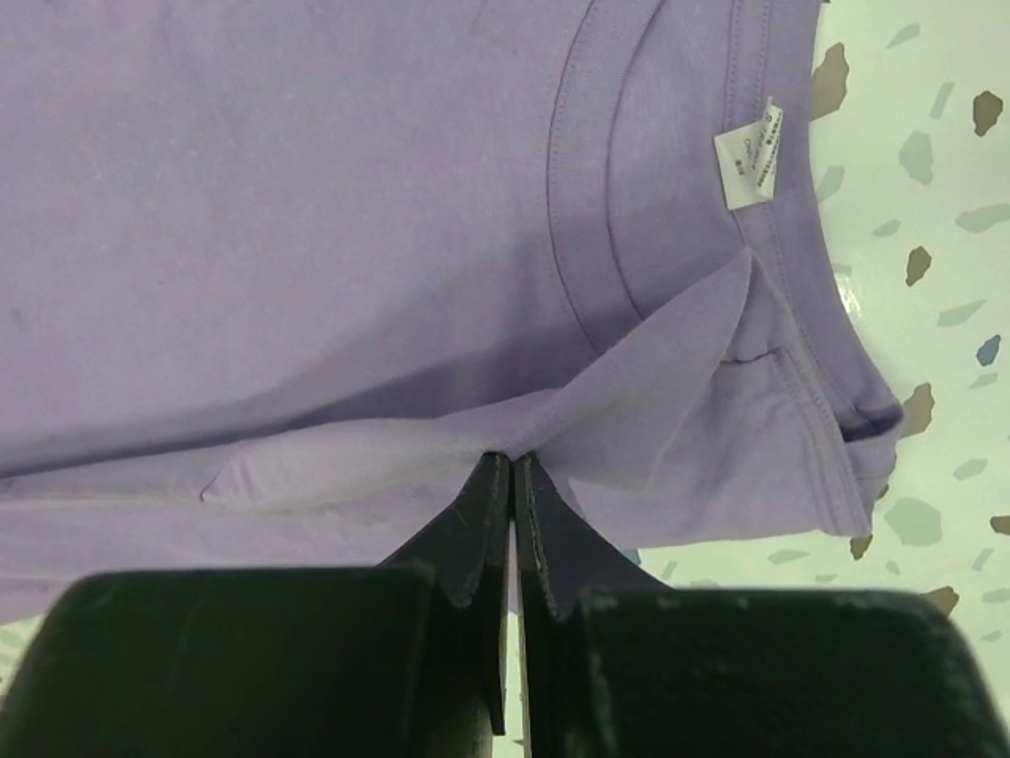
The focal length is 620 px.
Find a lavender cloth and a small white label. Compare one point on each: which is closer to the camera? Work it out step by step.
Lavender cloth: pixel (332, 251), depth ~ 23.8 cm
Small white label: pixel (748, 149), depth ~ 20.4 cm
Comparison: 20.4 < 23.8
Answer: small white label
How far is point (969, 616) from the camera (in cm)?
25.0
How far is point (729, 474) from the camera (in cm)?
23.9
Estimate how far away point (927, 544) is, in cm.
24.2
